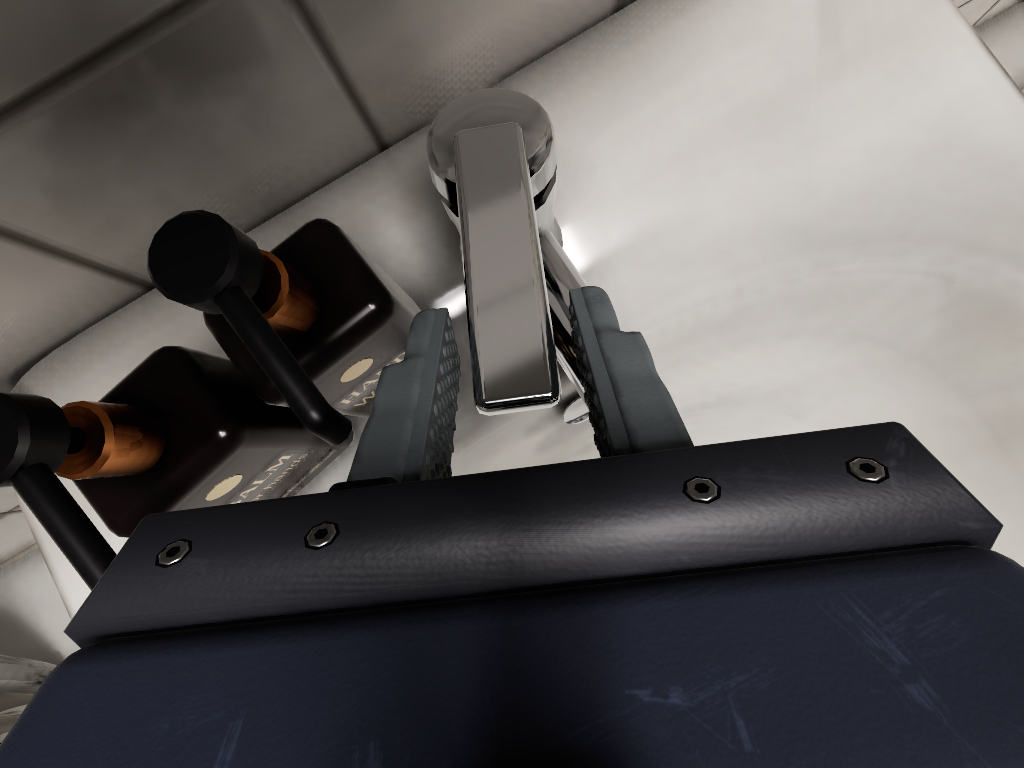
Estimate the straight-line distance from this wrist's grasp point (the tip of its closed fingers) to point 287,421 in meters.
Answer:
0.11

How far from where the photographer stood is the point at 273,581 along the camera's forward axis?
0.223 feet

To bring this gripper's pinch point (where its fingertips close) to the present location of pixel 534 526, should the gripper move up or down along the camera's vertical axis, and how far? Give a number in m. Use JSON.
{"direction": "down", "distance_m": 0.035}

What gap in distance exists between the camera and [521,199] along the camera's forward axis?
0.550 feet

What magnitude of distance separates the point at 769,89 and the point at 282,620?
0.34 metres

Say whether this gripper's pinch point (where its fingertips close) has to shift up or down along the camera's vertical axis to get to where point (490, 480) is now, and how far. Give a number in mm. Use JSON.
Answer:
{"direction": "down", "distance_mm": 30}

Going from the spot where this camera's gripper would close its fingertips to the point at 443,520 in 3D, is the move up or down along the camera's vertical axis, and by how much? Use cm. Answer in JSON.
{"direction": "down", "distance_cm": 3.5}

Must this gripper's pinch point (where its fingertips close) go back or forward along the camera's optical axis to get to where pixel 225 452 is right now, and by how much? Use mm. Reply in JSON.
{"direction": "forward", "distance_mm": 20}

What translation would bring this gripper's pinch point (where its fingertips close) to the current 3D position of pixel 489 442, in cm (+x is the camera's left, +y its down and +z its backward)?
(1.3, 5.0, -14.7)

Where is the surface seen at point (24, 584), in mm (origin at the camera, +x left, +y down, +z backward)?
(542, 223, -607)

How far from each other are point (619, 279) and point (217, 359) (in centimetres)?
19.4

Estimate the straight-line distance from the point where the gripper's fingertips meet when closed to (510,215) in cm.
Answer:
3.4

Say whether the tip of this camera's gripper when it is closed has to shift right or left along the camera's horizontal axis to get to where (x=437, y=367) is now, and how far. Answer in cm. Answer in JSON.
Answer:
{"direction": "left", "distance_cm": 1.8}

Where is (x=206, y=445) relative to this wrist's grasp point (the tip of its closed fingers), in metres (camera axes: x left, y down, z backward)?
(0.101, 0.037, -0.017)

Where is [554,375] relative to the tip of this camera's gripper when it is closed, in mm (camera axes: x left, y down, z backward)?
(-11, 15, 16)

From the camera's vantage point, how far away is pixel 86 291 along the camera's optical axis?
0.927 feet

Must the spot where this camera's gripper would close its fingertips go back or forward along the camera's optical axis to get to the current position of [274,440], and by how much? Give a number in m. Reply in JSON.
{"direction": "forward", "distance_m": 0.043}

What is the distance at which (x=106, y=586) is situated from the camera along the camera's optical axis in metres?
0.07

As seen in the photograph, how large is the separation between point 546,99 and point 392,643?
0.31 meters

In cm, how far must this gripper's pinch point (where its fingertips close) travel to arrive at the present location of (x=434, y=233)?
15.7
